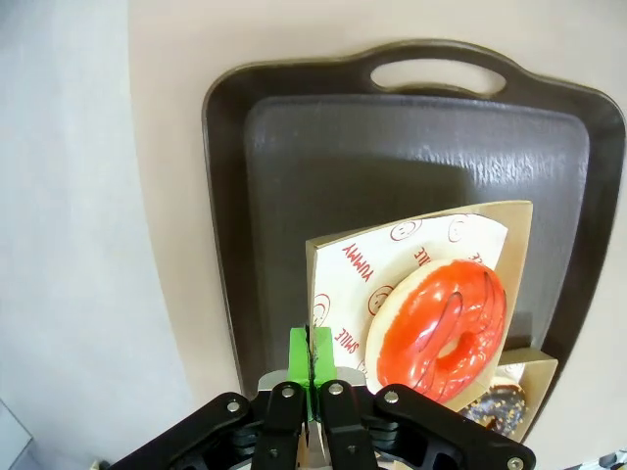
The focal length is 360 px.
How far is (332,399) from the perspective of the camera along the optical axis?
0.310 ft

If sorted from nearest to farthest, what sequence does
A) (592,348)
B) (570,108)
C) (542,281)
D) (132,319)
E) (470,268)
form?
(470,268), (570,108), (542,281), (592,348), (132,319)

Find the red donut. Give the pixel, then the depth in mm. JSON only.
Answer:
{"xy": [447, 329], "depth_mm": 159}

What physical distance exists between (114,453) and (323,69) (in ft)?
8.760

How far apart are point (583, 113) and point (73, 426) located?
9.190 feet

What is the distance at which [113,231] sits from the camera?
1108 mm

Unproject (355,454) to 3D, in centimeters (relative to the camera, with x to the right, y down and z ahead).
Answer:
(1.0, 5.1, 7.2)

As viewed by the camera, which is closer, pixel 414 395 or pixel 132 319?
pixel 414 395

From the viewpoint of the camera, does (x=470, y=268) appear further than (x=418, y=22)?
No

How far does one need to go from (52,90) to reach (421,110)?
1.278 meters

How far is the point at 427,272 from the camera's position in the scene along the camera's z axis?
0.512ft

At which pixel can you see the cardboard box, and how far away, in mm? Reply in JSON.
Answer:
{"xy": [490, 220], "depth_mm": 165}

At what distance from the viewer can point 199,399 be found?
334mm

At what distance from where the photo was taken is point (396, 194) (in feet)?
0.751

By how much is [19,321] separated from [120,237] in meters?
1.068

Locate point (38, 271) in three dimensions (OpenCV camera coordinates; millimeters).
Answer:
(-1218, 142, 1235)

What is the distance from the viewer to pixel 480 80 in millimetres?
191

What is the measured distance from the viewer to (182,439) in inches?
3.10

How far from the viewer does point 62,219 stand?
1.114 metres
